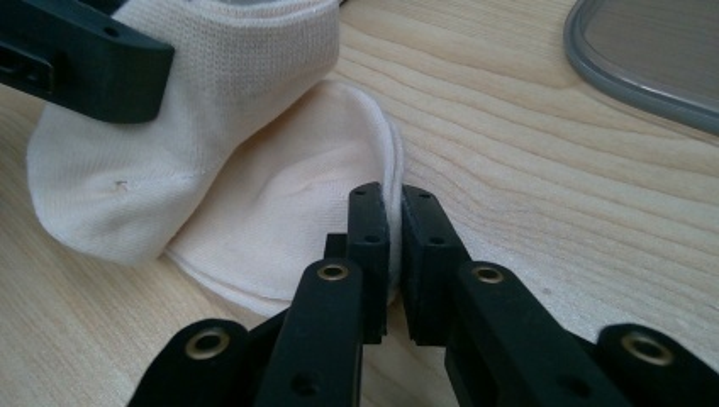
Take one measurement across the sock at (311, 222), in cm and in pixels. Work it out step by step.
Real size ≈ 6.7 cm
Edge pixels: (251, 307), (386, 118)
Size in the image = √((386 - 251)² + (307 - 118)²) = 232 px
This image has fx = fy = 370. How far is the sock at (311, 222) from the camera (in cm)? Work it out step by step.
Distance from the camera = focal length × real size / size in the image = 370 × 6.7 / 232 = 10.7 cm
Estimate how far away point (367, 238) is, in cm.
7.5
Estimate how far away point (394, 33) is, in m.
0.167
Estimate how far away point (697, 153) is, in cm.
11.8
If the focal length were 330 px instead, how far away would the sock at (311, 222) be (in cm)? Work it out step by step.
Distance from the camera = focal length × real size / size in the image = 330 × 6.7 / 232 = 9.5 cm
